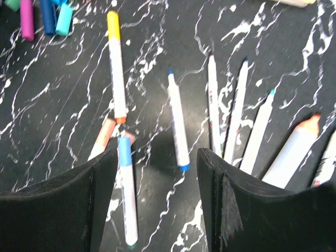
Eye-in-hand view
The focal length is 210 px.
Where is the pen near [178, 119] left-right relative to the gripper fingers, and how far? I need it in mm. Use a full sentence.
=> The lateral move that lines the hand up with the pen near [178, 119] is 20 millimetres right.
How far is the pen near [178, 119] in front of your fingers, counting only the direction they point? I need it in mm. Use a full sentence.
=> Projected onto the approach axis, the distance from the fingertips to the pen near [178, 119] comes to 66 millimetres.
